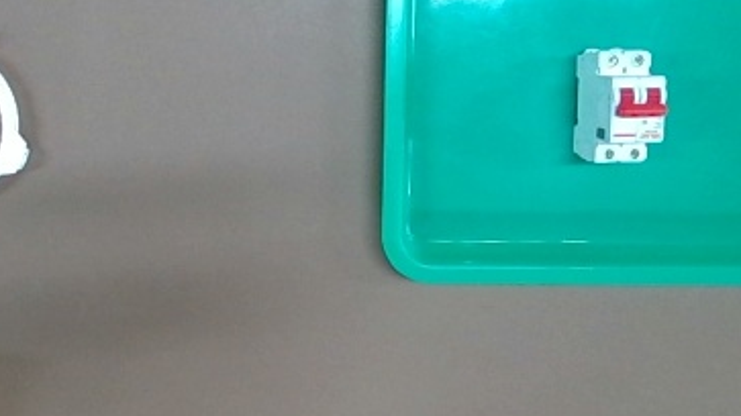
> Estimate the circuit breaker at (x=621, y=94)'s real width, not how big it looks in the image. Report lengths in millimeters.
61mm
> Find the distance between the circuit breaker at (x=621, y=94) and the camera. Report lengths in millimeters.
521mm
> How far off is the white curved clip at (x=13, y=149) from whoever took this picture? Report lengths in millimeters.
587mm
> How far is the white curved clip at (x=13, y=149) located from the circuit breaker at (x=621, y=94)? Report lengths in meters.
0.429m
